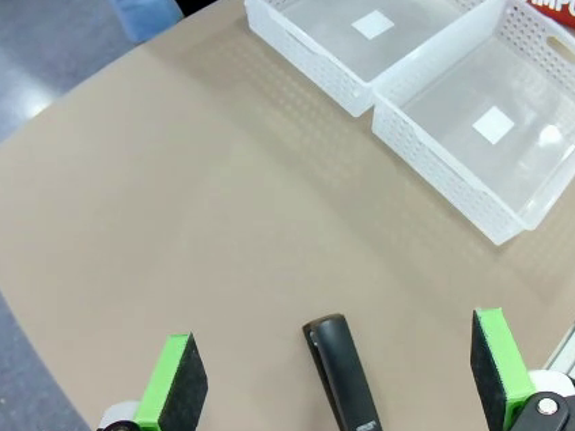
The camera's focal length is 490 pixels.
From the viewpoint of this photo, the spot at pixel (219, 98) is 56 cm away.
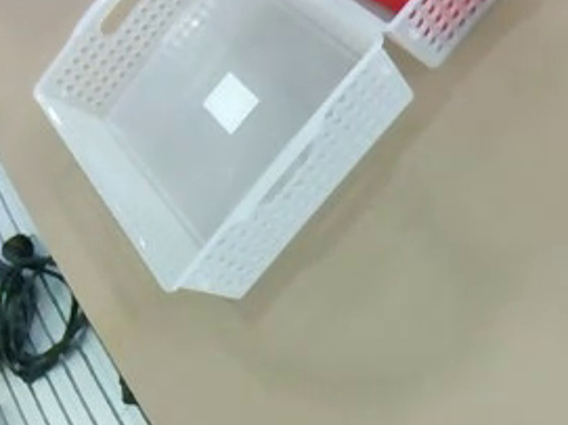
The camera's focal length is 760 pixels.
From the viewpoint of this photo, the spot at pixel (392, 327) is 47 cm away.
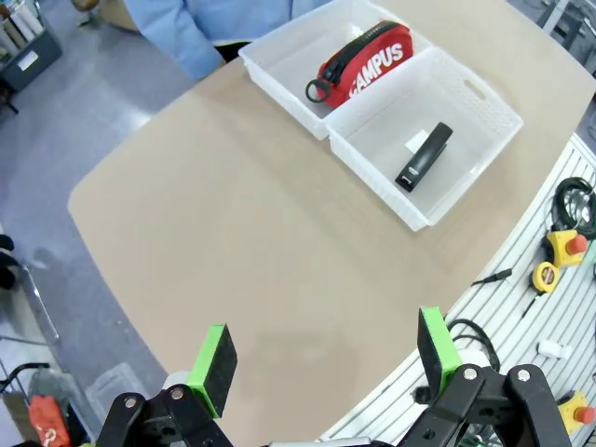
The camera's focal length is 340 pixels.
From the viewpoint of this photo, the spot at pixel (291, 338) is 46 cm away.
